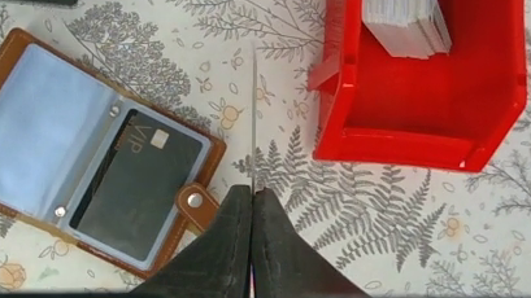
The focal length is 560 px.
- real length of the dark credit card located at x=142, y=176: 8 cm
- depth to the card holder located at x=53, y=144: 35 cm
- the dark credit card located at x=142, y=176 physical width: 5 cm
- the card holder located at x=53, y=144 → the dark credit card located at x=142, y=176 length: 6 cm
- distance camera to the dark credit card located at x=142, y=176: 36 cm
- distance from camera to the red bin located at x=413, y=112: 41 cm
